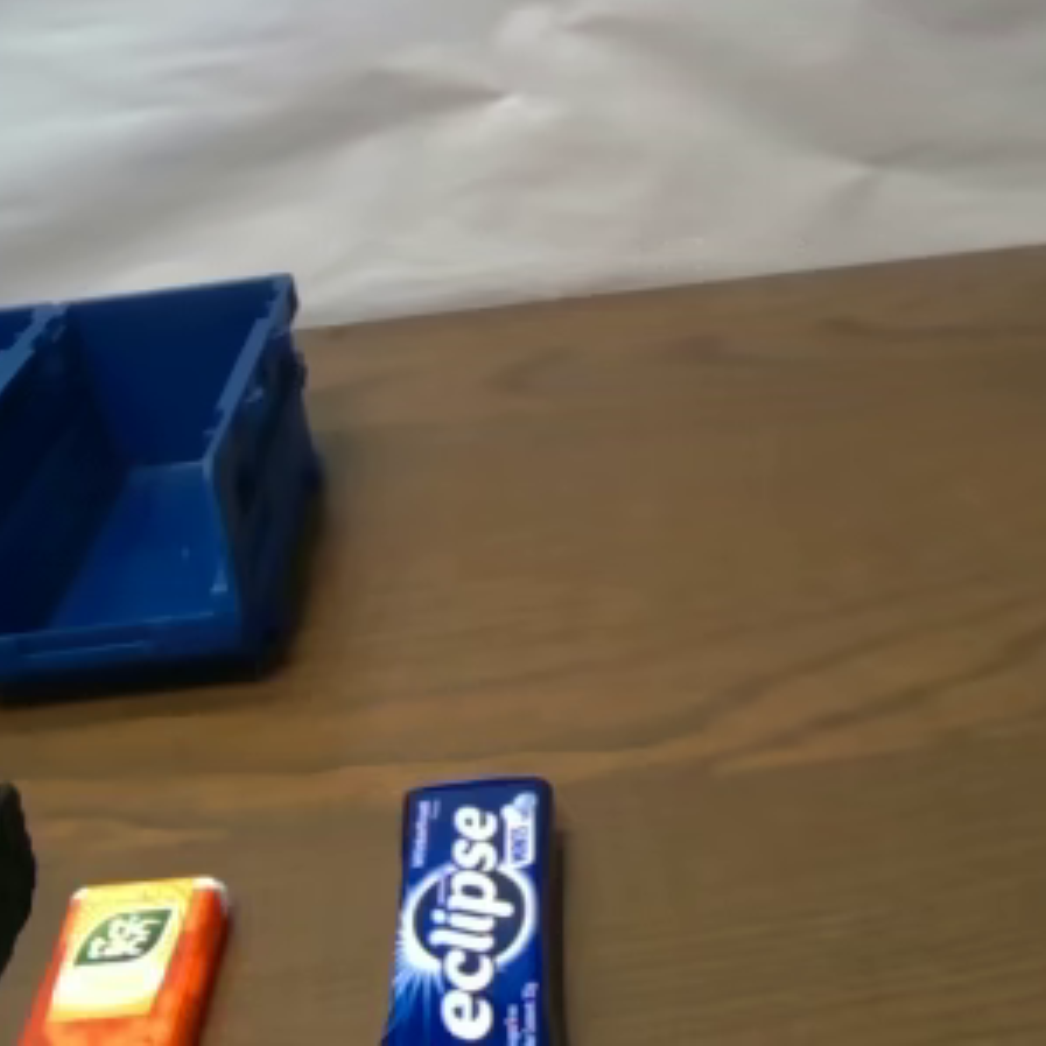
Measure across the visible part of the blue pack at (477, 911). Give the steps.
True size ≈ 3.7 cm
Edge pixels: (400, 911), (557, 911)
Size in the image = 557 - 400 = 157 px
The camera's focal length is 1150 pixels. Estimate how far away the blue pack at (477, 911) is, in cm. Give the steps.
Distance = focal length · true size / size in the image = 1150 · 3.7 / 157 = 27.1 cm
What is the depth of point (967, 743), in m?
0.33
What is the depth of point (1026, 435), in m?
0.47
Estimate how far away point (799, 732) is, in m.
0.34
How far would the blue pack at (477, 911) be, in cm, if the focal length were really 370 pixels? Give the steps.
Distance = focal length · true size / size in the image = 370 · 3.7 / 157 = 8.7 cm
